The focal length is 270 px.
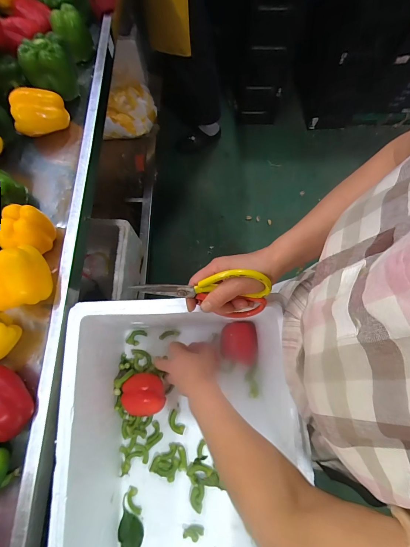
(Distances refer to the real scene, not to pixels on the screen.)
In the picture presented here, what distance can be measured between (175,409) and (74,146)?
0.574 meters

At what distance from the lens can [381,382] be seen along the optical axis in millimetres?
160

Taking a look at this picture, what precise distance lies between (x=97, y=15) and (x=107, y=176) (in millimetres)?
543

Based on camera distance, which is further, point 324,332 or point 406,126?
point 406,126

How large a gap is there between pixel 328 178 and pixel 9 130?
128.9 centimetres

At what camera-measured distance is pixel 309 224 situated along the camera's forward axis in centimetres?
36.7

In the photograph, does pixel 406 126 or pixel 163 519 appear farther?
pixel 406 126

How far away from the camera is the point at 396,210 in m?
0.191

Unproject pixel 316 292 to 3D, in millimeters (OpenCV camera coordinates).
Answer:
(107, 18, 263)

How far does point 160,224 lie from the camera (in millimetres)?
1303

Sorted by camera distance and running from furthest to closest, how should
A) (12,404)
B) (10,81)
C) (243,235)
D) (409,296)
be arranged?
(243,235)
(10,81)
(12,404)
(409,296)

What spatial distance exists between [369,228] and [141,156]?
1146 millimetres

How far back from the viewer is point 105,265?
988mm

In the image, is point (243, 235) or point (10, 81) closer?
point (10, 81)

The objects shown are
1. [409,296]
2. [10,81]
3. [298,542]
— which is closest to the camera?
[409,296]

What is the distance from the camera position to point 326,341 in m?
0.212

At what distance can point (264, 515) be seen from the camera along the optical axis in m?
0.253

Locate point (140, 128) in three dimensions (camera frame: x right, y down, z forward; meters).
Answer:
(-0.259, -0.580, 1.097)

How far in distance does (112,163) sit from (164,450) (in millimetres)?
1030

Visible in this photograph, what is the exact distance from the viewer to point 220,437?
0.354m

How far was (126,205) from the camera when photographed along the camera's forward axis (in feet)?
3.657

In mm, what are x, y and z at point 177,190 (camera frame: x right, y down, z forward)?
(-141, -420, 1383)

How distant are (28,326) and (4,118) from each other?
1.288ft
